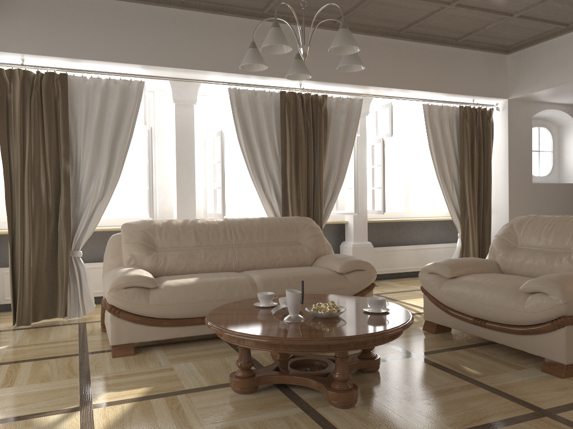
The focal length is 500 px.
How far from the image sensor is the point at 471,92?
19.7ft

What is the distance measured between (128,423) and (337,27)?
14.2 feet

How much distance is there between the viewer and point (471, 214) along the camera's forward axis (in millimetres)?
6043

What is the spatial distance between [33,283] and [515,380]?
3798 millimetres

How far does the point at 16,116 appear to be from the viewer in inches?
166

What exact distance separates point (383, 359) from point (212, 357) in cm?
112

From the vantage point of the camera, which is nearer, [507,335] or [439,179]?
[507,335]

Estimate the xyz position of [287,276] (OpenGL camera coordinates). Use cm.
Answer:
(1, -48, -383)

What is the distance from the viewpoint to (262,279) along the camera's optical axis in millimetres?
3749

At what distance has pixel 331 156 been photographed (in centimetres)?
552

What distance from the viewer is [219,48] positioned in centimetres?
478

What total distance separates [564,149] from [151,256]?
5.87 meters

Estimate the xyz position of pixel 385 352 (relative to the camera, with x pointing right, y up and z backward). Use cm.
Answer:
(67, -93, -334)

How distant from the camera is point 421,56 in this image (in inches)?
225

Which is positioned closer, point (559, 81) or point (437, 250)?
point (559, 81)

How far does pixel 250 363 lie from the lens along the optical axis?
2669 mm

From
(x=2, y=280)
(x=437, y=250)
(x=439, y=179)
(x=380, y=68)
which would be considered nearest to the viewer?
(x=2, y=280)

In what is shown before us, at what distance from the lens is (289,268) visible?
4117mm

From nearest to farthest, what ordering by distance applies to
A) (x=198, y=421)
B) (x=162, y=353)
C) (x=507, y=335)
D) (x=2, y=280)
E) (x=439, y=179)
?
(x=198, y=421)
(x=507, y=335)
(x=162, y=353)
(x=2, y=280)
(x=439, y=179)

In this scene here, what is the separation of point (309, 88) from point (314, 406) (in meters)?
3.86

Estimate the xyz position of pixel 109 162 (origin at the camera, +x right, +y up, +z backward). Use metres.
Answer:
(-1.64, 0.49, -4.62)

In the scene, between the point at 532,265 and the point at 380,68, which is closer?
the point at 532,265

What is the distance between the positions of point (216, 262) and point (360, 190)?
2535 mm
